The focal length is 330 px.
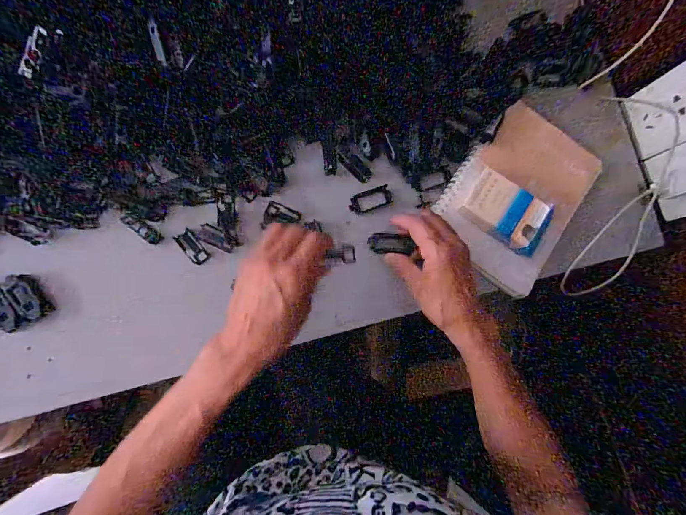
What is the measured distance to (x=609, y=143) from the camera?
44.6cm

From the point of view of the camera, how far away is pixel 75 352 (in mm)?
351

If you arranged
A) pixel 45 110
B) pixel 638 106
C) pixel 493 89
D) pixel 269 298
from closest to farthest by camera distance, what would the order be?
pixel 269 298 < pixel 45 110 < pixel 493 89 < pixel 638 106

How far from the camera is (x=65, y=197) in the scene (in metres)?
0.348

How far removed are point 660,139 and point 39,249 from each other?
28.79 inches

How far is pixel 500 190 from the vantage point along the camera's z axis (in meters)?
0.365

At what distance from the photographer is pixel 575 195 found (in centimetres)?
40.2

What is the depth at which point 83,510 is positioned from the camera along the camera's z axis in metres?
0.261

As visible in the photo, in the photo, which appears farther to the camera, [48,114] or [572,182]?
[572,182]

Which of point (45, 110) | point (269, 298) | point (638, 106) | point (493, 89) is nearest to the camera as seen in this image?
point (269, 298)

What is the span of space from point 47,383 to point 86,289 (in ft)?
0.323

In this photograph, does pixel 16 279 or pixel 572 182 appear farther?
pixel 572 182

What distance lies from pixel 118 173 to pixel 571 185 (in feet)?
1.702

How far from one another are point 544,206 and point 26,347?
0.555 m

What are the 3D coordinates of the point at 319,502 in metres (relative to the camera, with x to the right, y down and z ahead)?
(-0.017, 0.183, 0.251)

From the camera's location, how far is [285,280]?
262 mm

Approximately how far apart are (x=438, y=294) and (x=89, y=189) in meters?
0.371

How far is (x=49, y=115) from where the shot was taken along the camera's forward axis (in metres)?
0.329

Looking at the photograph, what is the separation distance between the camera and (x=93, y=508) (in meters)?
0.259

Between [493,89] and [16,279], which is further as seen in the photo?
[493,89]

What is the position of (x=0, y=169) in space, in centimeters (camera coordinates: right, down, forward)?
(-33.5, -8.6, 33.3)

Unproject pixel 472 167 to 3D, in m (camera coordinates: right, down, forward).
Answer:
(0.154, -0.107, 0.393)

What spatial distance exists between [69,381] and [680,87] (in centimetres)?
75.8
